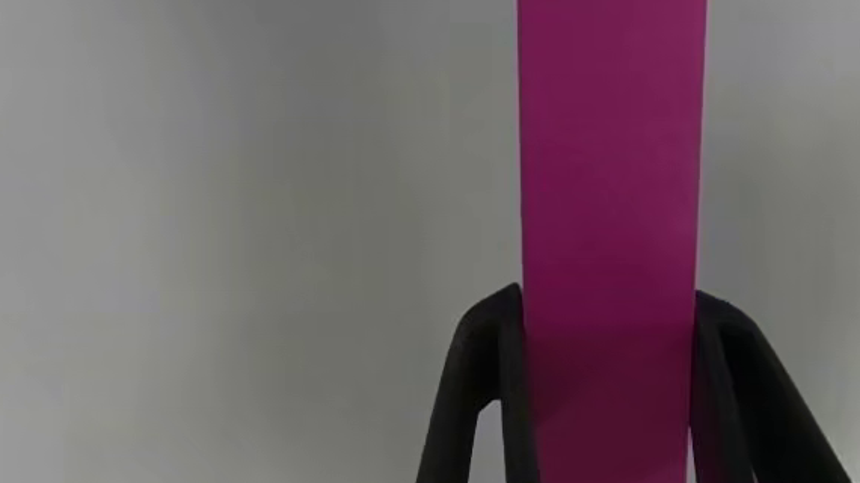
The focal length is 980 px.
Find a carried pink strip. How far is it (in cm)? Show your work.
Position in the image: (611, 130)
Edge pixels: (524, 315), (694, 315)
Size in pixels = 694 − 524 = 170 px
Real size ≈ 2.1 cm
Distance from the camera = focal length × real size / size in pixels = 980 × 2.1 / 170 = 12.1 cm
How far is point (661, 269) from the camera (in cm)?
11.9
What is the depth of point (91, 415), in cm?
17.6
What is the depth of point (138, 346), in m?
0.173
